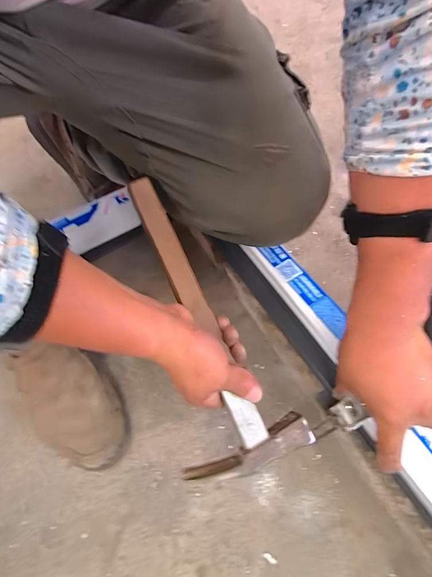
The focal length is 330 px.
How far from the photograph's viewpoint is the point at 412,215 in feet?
0.74

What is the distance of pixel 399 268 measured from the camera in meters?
0.24

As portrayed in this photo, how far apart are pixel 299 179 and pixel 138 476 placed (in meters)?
0.39

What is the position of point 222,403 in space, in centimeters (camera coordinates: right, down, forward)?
(0.6, 12.1, 34.2)

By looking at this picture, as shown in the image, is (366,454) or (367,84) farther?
(366,454)

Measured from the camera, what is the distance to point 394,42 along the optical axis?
187 mm

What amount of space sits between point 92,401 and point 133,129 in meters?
0.32

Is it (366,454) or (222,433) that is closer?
(366,454)

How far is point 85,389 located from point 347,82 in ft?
1.36

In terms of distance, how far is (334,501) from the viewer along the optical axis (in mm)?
380

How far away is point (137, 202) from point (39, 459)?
35.0 centimetres

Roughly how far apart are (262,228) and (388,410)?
19.5 centimetres

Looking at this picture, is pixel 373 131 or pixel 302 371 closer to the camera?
pixel 373 131

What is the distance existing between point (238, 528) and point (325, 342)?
236 millimetres

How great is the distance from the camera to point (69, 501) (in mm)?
397

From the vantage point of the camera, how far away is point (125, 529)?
0.38m

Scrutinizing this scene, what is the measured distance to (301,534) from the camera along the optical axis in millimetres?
370

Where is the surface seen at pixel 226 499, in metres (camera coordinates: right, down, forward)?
(0.013, 0.250, 0.386)

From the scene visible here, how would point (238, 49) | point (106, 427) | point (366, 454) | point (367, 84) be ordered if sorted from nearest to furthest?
point (367, 84), point (238, 49), point (366, 454), point (106, 427)

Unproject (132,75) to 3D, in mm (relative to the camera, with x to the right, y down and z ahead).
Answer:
(-71, -180, 276)

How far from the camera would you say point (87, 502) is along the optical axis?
0.40m

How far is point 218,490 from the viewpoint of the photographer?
0.39 metres

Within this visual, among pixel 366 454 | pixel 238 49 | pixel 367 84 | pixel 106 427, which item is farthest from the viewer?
pixel 106 427
